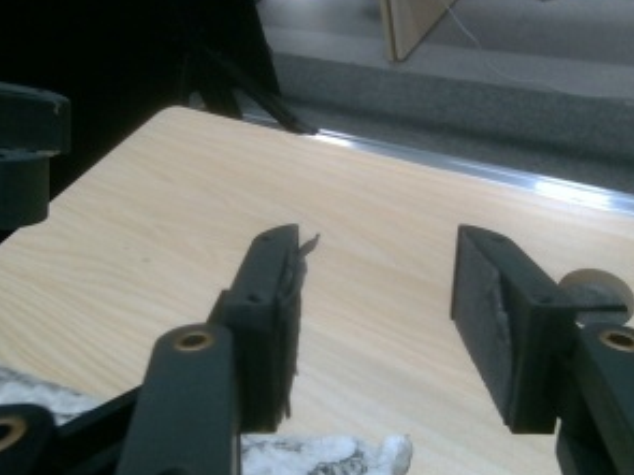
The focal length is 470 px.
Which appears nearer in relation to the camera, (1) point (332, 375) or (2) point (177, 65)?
(1) point (332, 375)

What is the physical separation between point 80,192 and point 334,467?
1.744ft

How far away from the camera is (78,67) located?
3.802ft

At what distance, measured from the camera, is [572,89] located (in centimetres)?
140.2

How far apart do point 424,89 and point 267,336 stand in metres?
1.626

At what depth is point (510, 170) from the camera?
1.256m

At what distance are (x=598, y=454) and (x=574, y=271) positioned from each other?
0.312m

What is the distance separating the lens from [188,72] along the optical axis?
4.815 feet

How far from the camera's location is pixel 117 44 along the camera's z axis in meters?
1.231

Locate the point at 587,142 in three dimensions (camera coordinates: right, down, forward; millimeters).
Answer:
(751, -262, 1257)

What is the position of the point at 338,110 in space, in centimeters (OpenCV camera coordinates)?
(7.6, -43.9, 161.1)

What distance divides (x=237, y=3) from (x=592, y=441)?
4.584 feet

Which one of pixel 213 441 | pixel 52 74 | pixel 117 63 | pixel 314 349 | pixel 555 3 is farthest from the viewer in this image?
pixel 555 3

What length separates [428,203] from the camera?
413mm

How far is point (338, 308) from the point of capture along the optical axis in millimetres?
365

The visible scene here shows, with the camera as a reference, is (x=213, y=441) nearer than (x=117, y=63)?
Yes

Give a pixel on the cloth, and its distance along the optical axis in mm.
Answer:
(310,456), 104 mm

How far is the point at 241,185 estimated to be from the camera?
1.598ft
